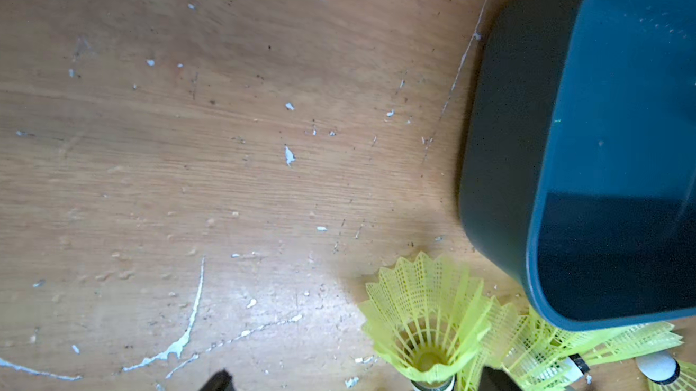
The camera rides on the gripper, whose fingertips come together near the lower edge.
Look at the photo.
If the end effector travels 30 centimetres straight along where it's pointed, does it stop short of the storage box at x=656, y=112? no
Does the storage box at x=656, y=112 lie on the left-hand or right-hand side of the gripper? right
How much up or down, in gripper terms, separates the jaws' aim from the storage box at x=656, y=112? up by 1.9 centimetres
